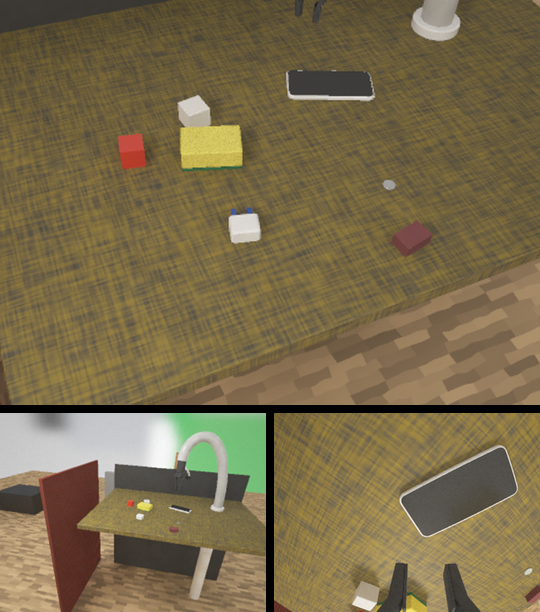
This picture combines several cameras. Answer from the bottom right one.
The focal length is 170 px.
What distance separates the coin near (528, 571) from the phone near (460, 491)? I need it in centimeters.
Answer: about 24.2 centimeters
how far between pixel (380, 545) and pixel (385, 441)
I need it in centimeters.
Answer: about 14.8 centimeters
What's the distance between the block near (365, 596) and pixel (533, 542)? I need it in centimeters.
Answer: about 30.8 centimeters
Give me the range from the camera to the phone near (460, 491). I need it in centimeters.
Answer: about 20.1 centimeters
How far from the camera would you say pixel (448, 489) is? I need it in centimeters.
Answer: about 20.1 centimeters
